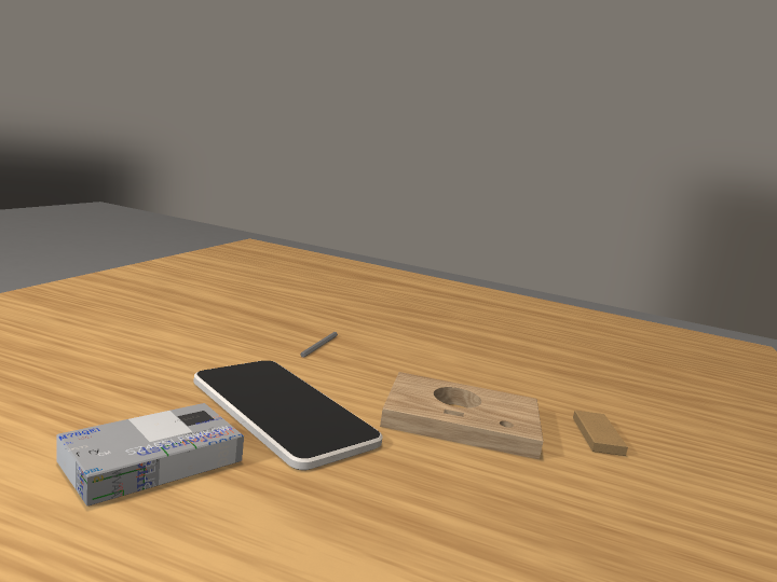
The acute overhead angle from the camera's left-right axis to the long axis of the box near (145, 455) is 43 deg.
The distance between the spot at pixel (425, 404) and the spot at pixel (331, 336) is 0.183 metres.
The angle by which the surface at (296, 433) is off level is 0 deg.
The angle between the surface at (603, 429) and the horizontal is 0 deg.
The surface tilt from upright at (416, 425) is 0 deg.
